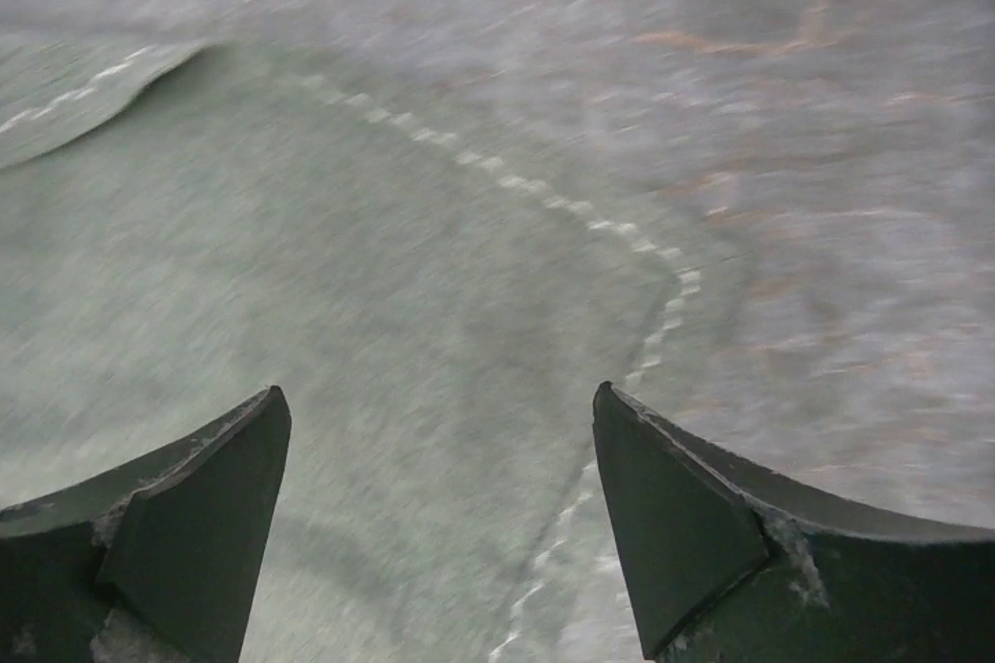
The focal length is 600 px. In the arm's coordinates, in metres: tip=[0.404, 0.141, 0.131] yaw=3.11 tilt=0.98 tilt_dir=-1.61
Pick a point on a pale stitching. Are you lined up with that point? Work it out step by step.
Pale stitching: at (317, 83)
Where the gripper would land if it went straight down: (438, 396)
Offset right in the picture ≈ -0.058 m
Offset up in the picture ≈ 0.145 m
Picture right, in the arm's axes = (cos(yaw), sin(yaw)) = (cos(3.11), sin(3.11)) = (-1.000, 0.032)
Picture up, in the arm's axes = (-sin(yaw), cos(yaw)) = (-0.032, -1.000)
Move = offset right * picture right + offset up * picture up = -0.058 * (-1.000, 0.032) + 0.145 * (-0.032, -1.000) = (0.053, -0.147) m
Target = tip + move = (0.404, 0.141) + (0.053, -0.147) = (0.457, -0.006) m
Length of the move = sqrt(0.053^2 + (-0.147)^2) = 0.156 m
Lined up (within 0.02 m)? 0.156 >= 0.02, so no
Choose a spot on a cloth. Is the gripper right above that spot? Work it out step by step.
Cloth: at (187, 224)
Where the gripper would land if it went straight down: (438, 396)
Offset right in the picture ≈ -0.117 m
Offset up in the picture ≈ 0.079 m
Picture right, in the arm's axes = (cos(yaw), sin(yaw)) = (cos(3.11), sin(3.11)) = (-1.000, 0.032)
Picture up, in the arm's axes = (-sin(yaw), cos(yaw)) = (-0.032, -1.000)
Move = offset right * picture right + offset up * picture up = -0.117 * (-1.000, 0.032) + 0.079 * (-0.032, -1.000) = (0.114, -0.083) m
Target = tip + move = (0.404, 0.141) + (0.114, -0.083) = (0.518, 0.058) m
Length of the move = sqrt(0.114^2 + (-0.083)^2) = 0.141 m
Lined up (within 0.02 m)? 0.141 >= 0.02, so no
